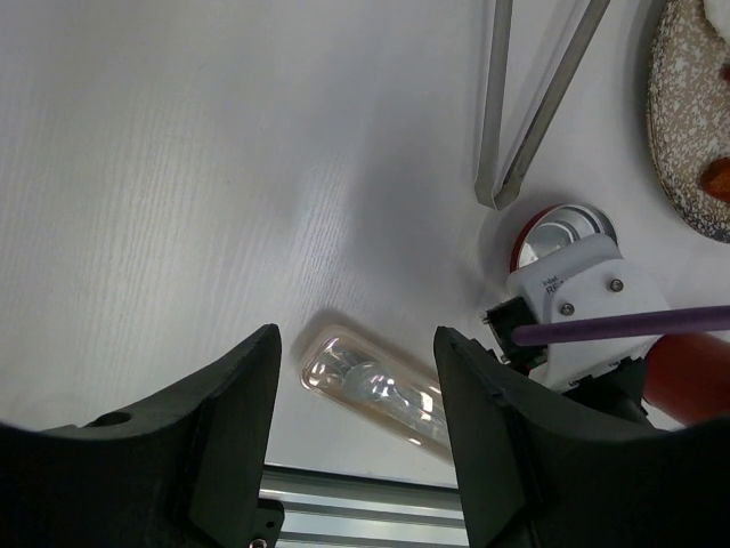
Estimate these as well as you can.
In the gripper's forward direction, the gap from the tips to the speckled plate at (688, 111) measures 23.6 centimetres.
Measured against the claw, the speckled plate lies right.
